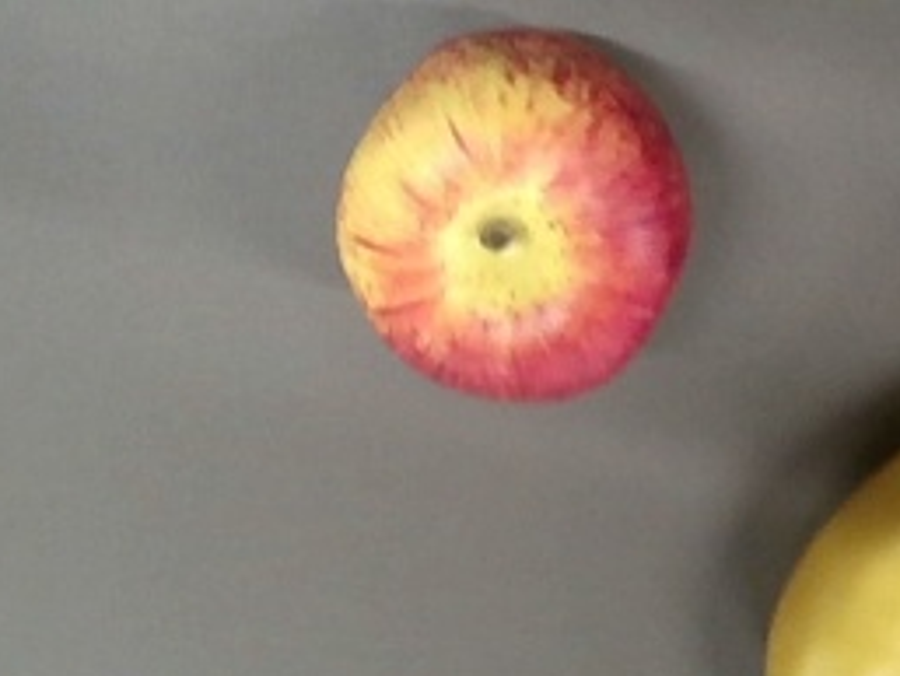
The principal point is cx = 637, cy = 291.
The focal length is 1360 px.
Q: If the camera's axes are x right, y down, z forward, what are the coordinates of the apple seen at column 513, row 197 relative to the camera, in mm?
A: (-24, -18, 262)
